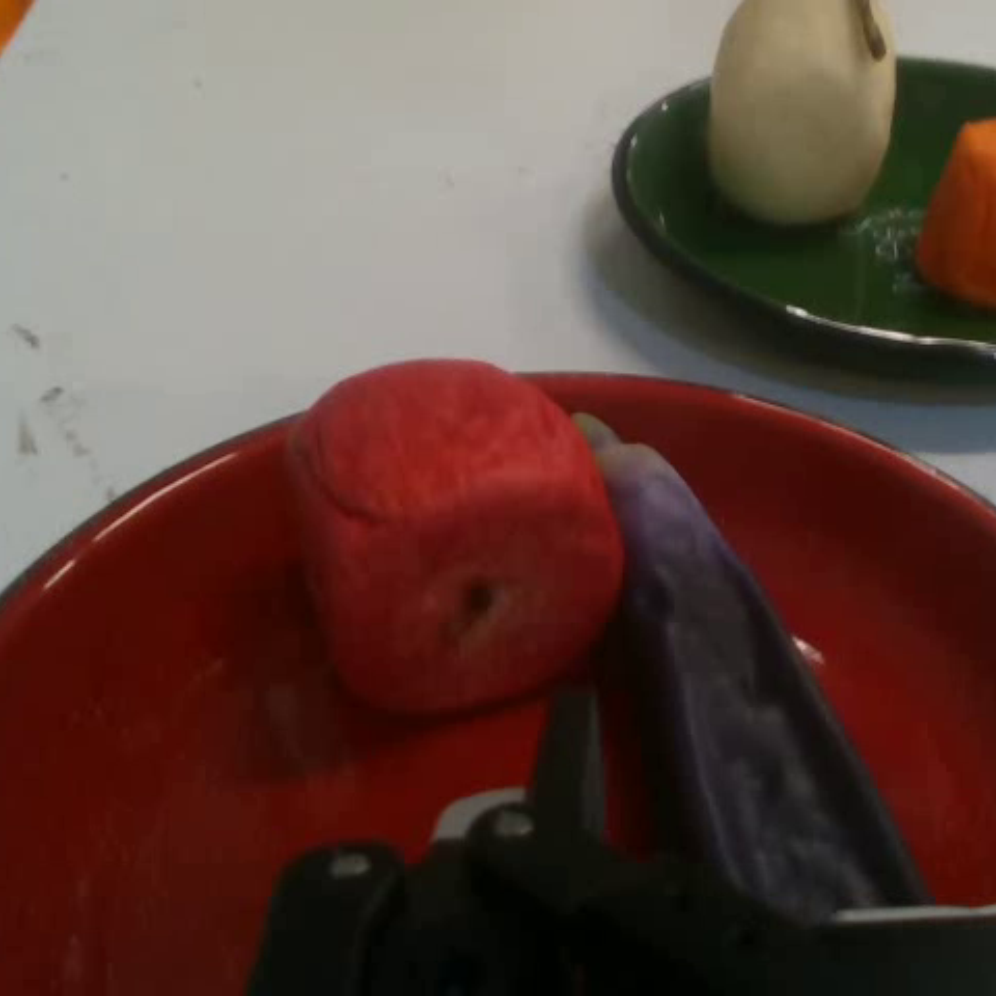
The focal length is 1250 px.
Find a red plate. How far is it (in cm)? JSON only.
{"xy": [972, 623], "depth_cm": 29.1}
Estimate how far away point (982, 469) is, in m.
0.36
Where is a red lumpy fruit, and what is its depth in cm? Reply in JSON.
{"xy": [455, 530], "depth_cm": 25.1}
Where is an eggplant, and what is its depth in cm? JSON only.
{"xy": [733, 704], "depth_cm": 24.7}
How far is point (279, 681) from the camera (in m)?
0.28
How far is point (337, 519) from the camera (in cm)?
25.1
